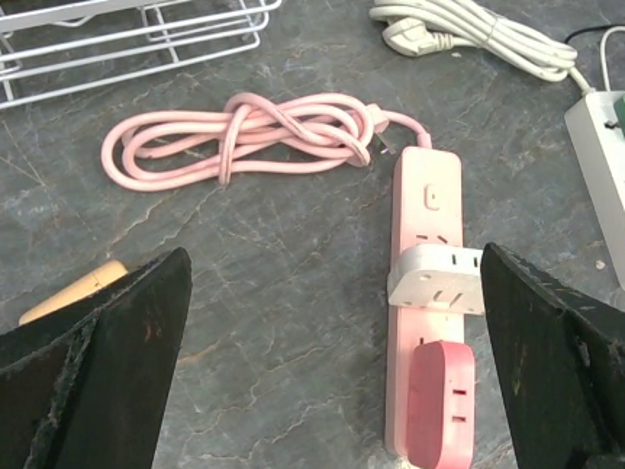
<question>Vertical direction only, in the image: which way is the pink power strip at (431, 362) from the plug at (406, 35), up or down?</question>
<answer>down</answer>
<question>Is the plug at (406, 35) less broad than 1 cm?</question>
<answer>no</answer>
<question>Taking the pink power strip at (431, 362) as the reference, is the plug at (406, 35) closer or farther from the camera's point of view?</question>
<answer>farther</answer>
